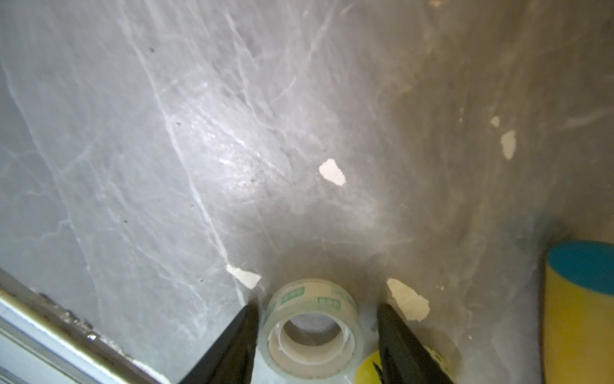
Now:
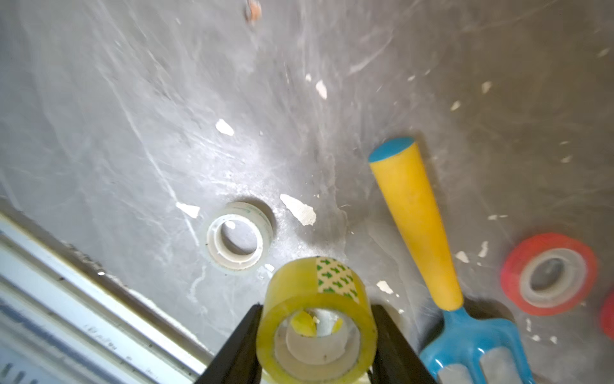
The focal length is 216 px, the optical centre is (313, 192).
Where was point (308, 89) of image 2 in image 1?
[488, 139]
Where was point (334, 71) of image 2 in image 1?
[541, 120]
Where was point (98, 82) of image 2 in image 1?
[116, 50]
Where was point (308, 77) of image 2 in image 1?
[495, 121]
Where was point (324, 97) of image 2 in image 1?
[508, 157]
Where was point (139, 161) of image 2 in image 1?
[176, 196]
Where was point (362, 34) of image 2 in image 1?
[610, 70]
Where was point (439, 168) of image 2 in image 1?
out of view
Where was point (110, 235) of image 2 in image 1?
[112, 291]
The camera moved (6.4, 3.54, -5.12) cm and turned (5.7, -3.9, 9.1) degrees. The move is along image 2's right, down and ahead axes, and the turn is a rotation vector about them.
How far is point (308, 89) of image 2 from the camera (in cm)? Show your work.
Same point in image 1: (488, 139)
Lens distortion: small
Without the rotation = (488, 139) rotated by (-5.7, 3.9, -9.1) degrees = (499, 130)
Disparity in x = 499 - 308 = 191 px
Pixels from centre = 499 - 313 = 186 px
Depth = (focal length * move right - pixels from centre * move ahead) / disparity = (216 * 6.4 - 186 * (-5.12)) / 191 = (1382.4 - (-952.32)) / 191 = 2334.72 / 191 = 12.2 cm
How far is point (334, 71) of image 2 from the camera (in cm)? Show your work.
Same point in image 1: (541, 120)
Lens distortion: small, but non-square pixels can throw off triangulation
Estimated depth ≈ 11.9 cm
